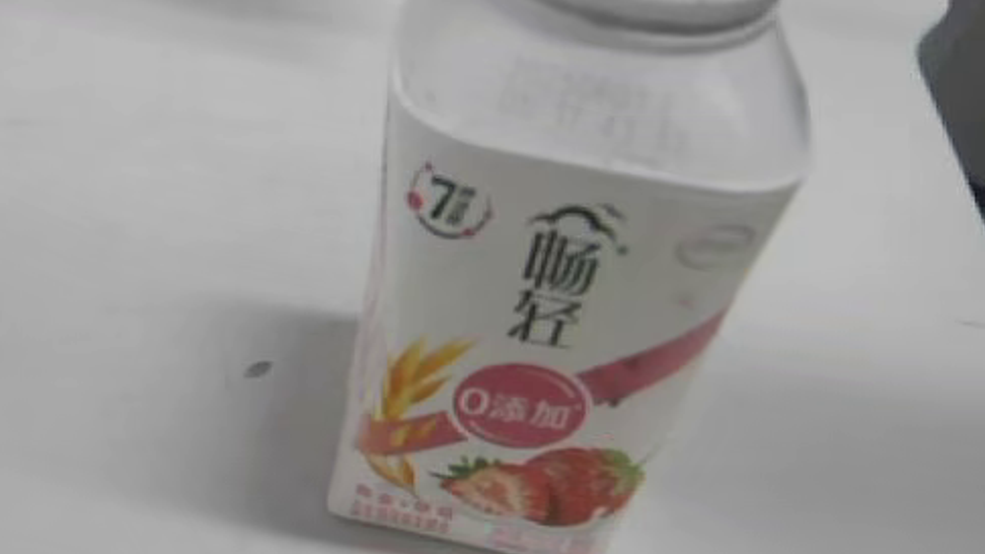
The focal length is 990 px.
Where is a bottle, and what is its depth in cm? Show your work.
Location: (580, 256)
Edges: (379, 198), (761, 251)
Size in pixels = sqrt((761 - 379)^2 + (251 - 198)^2) = 386 px
Actual size: about 4.9 cm
Depth = focal length * actual size / size in pixels = 990 * 4.9 / 386 = 12.6 cm
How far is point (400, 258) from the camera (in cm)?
13.4
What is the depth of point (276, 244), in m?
0.236
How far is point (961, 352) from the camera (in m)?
0.230
